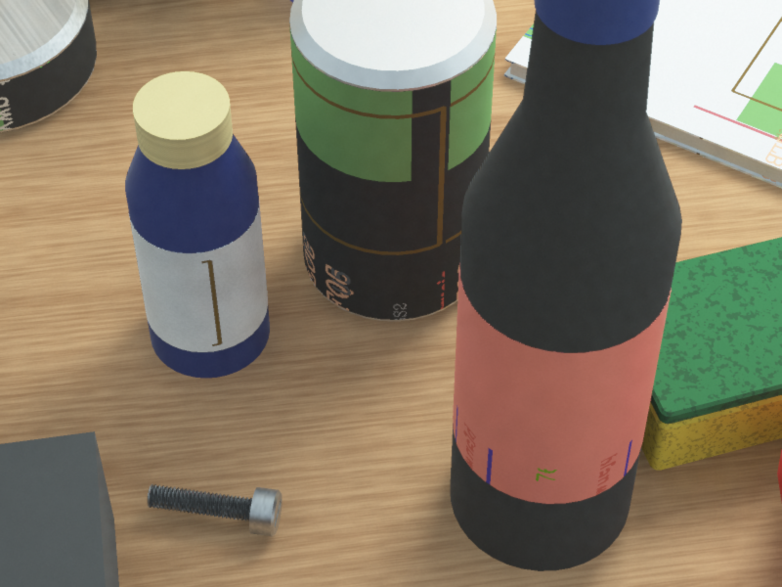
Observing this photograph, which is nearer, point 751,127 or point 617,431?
point 617,431

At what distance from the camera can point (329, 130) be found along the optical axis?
56.9 centimetres

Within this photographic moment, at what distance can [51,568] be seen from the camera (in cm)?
51.6

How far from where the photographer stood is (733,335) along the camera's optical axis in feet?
1.939

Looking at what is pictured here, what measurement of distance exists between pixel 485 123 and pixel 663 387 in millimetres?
104

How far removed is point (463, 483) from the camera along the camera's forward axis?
562 mm

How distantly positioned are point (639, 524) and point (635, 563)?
0.015m

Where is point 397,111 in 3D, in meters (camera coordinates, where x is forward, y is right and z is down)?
(0.552, 0.002, -0.057)

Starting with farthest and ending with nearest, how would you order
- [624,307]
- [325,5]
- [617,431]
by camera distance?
[325,5], [617,431], [624,307]

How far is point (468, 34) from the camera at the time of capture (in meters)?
0.555

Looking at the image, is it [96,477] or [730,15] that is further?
[730,15]

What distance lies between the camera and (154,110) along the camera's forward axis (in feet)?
1.797

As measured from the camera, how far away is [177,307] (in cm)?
59.3

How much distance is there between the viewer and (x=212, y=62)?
2.377 feet

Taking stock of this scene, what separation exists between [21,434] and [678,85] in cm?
28.9

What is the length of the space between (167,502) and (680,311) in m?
0.182

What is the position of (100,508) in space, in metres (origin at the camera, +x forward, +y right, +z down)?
(0.530, -0.087, 0.064)
